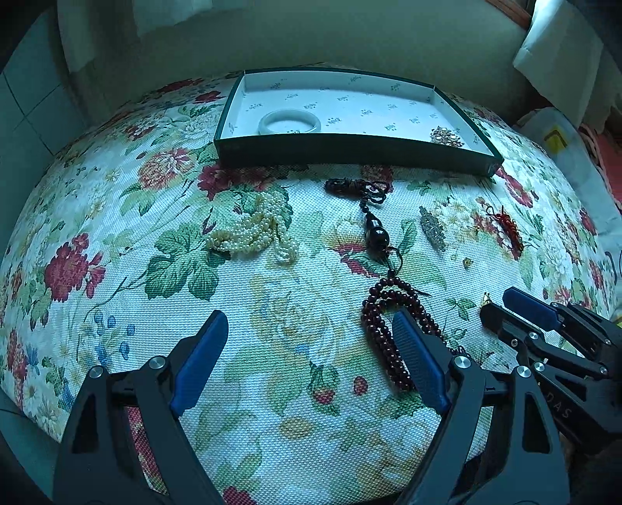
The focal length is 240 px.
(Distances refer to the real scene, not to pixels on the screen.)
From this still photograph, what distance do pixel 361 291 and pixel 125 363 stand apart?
177 millimetres

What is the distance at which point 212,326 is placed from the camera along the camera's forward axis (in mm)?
97

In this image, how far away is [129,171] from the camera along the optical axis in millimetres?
209

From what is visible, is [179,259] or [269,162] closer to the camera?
[179,259]

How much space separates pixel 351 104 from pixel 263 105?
0.400ft

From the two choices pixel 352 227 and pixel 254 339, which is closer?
pixel 254 339

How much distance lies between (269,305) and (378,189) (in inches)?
4.99

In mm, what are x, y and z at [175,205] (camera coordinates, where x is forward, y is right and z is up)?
(186, -120, 40)

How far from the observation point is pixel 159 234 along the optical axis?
17.1 centimetres

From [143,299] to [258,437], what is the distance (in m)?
0.12

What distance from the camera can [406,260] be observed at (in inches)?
6.78

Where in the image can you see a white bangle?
(290, 121)

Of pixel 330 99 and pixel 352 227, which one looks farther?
pixel 330 99

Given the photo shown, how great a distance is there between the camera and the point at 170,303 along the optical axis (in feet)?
0.47

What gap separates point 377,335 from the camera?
0.440 ft

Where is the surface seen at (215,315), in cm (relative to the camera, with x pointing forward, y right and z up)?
(10.5, -4.5, -3.1)

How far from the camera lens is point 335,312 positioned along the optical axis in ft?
0.49

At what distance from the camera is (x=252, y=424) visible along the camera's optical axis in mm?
111
